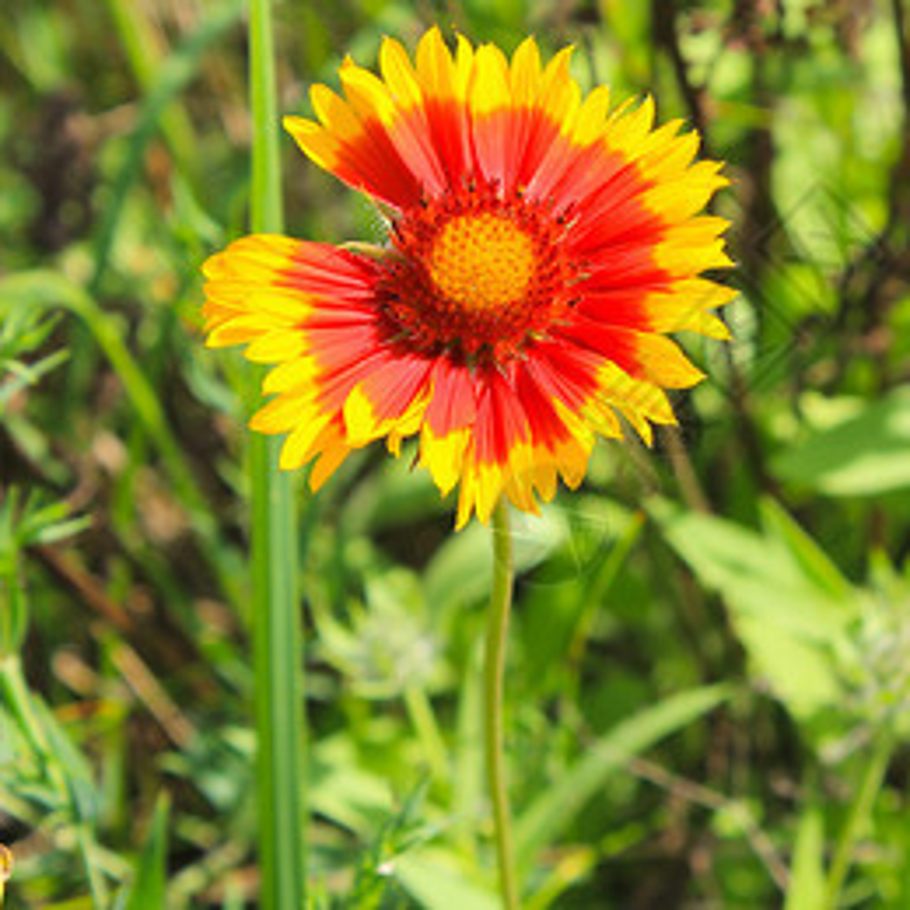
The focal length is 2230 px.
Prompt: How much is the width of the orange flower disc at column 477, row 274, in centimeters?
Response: 6.6 cm

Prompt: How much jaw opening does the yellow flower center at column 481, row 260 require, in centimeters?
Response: 1.4 cm

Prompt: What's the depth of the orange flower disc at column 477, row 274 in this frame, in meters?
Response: 0.296 m

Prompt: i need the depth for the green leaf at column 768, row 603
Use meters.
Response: 0.376 m

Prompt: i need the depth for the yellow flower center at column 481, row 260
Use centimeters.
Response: 29.8 cm

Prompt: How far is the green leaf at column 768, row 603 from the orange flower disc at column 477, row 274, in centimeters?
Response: 10.4 cm

